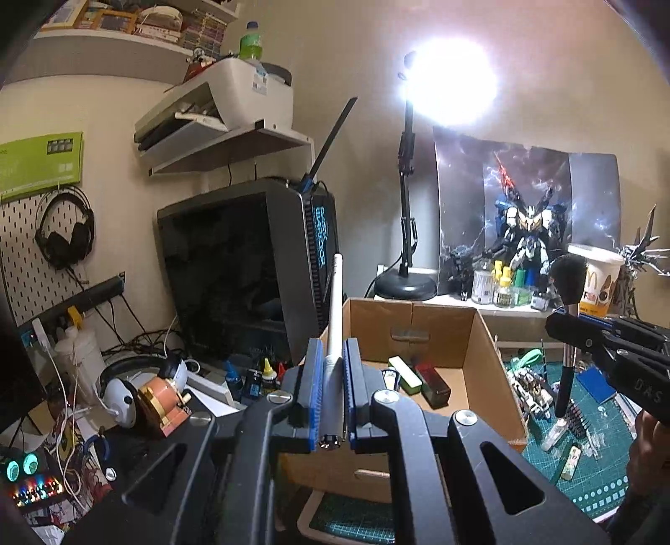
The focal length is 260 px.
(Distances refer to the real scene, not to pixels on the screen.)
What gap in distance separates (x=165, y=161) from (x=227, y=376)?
1.913 ft

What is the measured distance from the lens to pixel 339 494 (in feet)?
0.852

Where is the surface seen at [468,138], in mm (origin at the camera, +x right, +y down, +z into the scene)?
(332, -355, 509)

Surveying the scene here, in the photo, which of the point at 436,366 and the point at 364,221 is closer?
the point at 436,366

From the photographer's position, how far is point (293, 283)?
20.32 inches

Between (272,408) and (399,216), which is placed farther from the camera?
(399,216)

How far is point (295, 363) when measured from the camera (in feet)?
1.890

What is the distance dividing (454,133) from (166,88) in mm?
979

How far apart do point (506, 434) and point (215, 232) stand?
647 millimetres

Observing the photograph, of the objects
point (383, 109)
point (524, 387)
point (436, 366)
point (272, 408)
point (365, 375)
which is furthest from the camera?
point (383, 109)

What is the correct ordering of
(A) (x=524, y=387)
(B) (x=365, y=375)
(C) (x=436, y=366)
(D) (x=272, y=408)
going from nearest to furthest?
(D) (x=272, y=408) → (B) (x=365, y=375) → (A) (x=524, y=387) → (C) (x=436, y=366)

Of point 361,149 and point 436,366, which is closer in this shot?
point 436,366

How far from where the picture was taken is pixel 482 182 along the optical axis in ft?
1.770

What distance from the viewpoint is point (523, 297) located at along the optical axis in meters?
0.457

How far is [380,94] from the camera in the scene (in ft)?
1.851

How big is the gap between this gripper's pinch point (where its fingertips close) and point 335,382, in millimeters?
27

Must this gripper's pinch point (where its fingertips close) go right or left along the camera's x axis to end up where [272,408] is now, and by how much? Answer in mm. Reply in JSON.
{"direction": "left", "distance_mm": 19}

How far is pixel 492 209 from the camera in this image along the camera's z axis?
0.546 metres

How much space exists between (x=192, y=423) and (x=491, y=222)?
0.686 metres

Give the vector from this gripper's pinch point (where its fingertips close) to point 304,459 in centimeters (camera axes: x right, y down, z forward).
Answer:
(-3.4, 17.1, 11.7)

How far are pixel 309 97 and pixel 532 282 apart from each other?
0.775 metres

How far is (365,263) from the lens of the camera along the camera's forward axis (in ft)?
2.368

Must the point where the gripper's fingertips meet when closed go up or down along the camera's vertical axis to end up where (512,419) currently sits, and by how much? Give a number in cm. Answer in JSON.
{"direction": "down", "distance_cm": 11.9}

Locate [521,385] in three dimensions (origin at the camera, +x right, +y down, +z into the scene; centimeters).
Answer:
(34.9, 19.4, 36.1)

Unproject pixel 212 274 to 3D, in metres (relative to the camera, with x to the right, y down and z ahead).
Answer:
(-0.303, -0.018, 0.594)

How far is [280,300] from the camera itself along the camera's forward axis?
21.30 inches

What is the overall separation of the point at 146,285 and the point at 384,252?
75.9 centimetres
